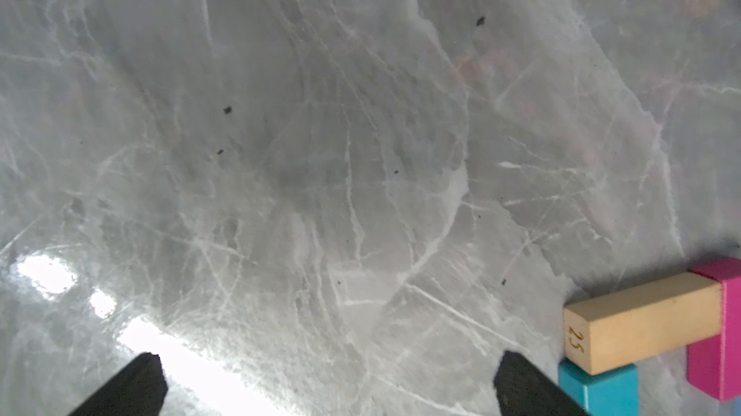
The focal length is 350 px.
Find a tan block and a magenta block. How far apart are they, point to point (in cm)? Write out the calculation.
Tan block: at (628, 325), depth ≈ 15.6 cm
Magenta block: at (725, 360), depth ≈ 17.0 cm
Offset across the image ≈ 6.3 cm
Depth offset = 17.0 − 15.6 = 1.4 cm
Distance = √(offset across the image² + depth offset²) = √(6.3² + 1.4²) = 6.5 cm
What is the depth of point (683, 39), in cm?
16.3
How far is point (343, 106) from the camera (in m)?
0.133
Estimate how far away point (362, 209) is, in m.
0.139
